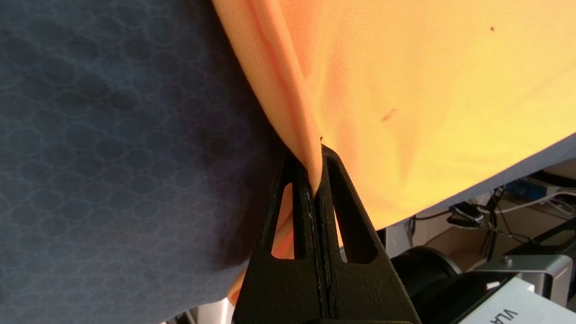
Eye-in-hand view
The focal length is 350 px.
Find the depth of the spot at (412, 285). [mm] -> I'd say 466 mm.
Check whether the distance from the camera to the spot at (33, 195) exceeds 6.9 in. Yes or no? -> No
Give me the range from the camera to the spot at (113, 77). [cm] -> 8.6 cm or so.
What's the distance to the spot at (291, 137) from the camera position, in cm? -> Maybe 10.7 cm.
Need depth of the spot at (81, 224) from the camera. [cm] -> About 10.0 cm from the camera.
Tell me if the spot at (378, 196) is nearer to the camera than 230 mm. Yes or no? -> Yes
